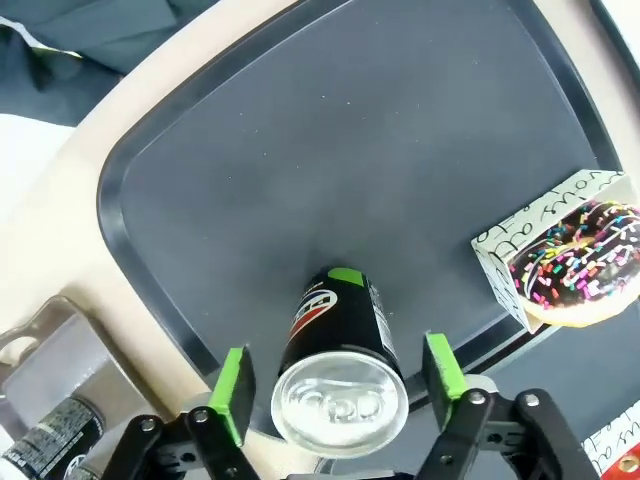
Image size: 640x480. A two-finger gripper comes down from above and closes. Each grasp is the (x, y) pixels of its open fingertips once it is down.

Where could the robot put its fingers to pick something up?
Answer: [[258, 367], [423, 371]]

